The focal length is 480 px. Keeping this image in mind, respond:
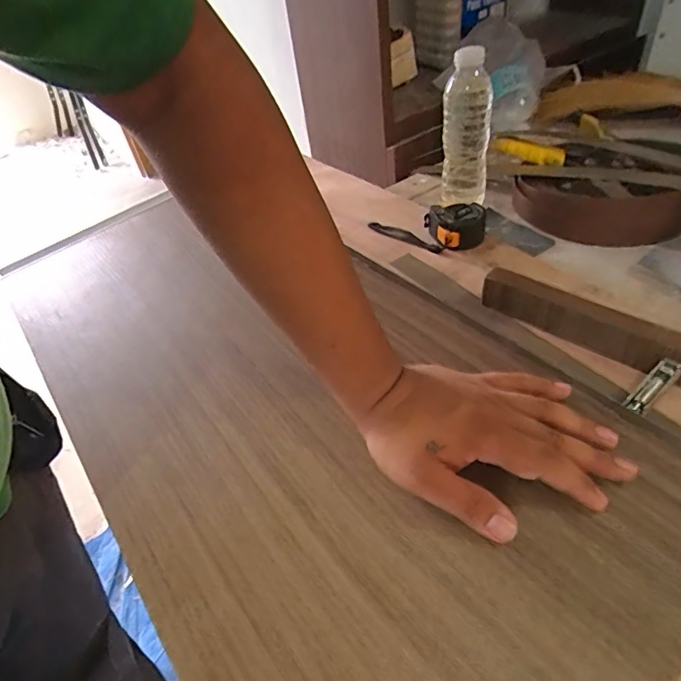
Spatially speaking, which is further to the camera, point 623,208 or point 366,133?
point 366,133

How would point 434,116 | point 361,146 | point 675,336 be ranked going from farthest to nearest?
1. point 361,146
2. point 434,116
3. point 675,336

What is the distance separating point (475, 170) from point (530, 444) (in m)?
0.41

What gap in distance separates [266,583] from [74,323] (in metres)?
0.37

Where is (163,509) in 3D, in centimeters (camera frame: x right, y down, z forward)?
(-12.7, 12.1, 34.3)

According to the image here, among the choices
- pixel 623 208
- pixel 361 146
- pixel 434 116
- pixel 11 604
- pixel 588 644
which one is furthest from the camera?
pixel 361 146

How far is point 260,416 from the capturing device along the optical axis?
0.39 m

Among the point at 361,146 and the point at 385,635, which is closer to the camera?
the point at 385,635

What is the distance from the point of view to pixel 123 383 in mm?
440

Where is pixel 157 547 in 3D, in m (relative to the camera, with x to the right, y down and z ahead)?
(-0.123, 0.139, 0.323)

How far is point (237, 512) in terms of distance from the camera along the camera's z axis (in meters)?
0.33

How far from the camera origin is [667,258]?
1.605 ft

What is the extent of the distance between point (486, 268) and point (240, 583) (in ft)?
1.26

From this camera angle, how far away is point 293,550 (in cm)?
30.9

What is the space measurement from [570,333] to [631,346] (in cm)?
4.9

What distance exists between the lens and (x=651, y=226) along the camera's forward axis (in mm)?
514

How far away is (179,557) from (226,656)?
0.07 meters

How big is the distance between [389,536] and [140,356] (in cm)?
29.3

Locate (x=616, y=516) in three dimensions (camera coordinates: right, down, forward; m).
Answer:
(0.168, 0.107, 0.291)

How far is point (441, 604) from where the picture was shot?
0.27m

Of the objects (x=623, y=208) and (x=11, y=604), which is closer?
(x=11, y=604)

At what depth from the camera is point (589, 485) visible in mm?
289

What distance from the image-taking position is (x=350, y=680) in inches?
10.08
